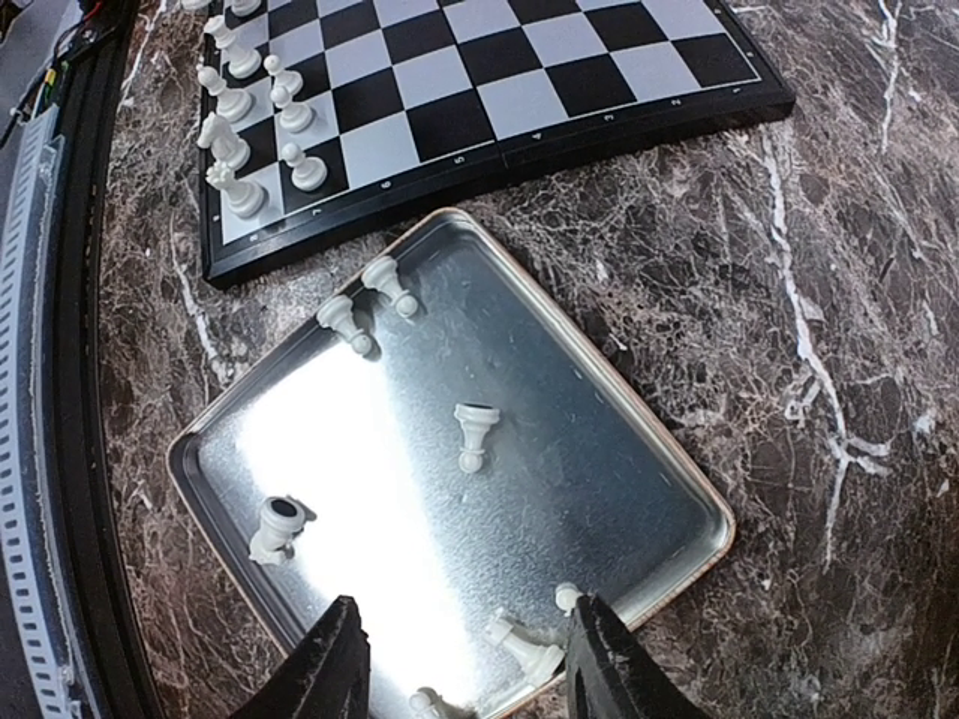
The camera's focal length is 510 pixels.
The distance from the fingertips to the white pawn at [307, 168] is 18.4 centimeters.
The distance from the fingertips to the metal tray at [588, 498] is 9.5 centimeters.
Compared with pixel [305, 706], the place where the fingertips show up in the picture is higher.
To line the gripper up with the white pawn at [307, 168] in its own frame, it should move 6.8 centimeters left and 7.4 centimeters up.
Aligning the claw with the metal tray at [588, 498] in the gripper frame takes 4.3 centimeters right and 3.4 centimeters down.
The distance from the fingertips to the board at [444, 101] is 20.0 centimeters.
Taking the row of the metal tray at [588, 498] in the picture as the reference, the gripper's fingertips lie below it.
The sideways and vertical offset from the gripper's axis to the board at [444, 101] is 1.0 centimeters left and 10.1 centimeters up.
